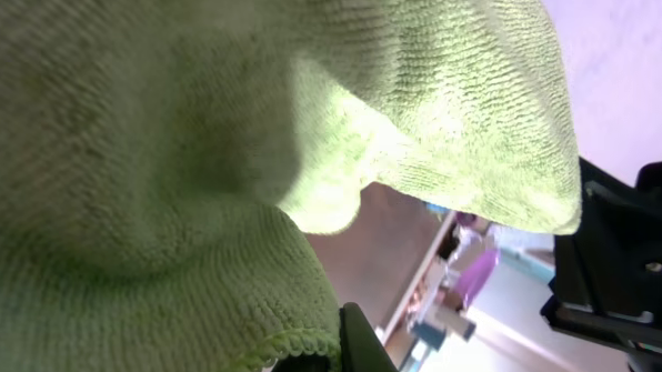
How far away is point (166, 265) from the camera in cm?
7.7

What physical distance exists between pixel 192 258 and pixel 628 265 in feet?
0.636

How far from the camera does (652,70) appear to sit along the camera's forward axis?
0.524 m

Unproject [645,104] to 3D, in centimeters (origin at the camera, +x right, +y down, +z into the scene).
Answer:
(51.8, -13.3, 59.3)

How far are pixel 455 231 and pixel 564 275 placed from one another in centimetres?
118.8

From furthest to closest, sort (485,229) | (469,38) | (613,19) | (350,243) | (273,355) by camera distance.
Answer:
(485,229) > (613,19) > (350,243) > (469,38) > (273,355)

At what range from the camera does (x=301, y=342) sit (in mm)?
69

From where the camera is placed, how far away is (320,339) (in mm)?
71

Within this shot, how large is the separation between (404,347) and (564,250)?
1064 millimetres

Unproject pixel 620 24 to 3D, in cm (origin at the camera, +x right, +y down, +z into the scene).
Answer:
(38.7, -21.5, 48.3)

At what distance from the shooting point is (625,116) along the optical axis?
0.642m

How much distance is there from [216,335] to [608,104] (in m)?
0.783

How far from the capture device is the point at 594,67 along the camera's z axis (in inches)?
22.51

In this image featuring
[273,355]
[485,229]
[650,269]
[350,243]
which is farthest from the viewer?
[485,229]

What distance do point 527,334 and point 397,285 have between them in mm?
2826

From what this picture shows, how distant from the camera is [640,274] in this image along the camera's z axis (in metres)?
0.166

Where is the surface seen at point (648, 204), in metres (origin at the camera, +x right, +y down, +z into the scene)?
(0.157, 0.009, 0.178)

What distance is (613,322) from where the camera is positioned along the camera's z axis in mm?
181

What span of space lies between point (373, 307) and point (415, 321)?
77.1 cm

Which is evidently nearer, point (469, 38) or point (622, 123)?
point (469, 38)

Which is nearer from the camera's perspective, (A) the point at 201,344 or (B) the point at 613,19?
(A) the point at 201,344

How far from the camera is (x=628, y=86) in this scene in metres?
0.573

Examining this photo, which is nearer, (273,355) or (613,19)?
(273,355)
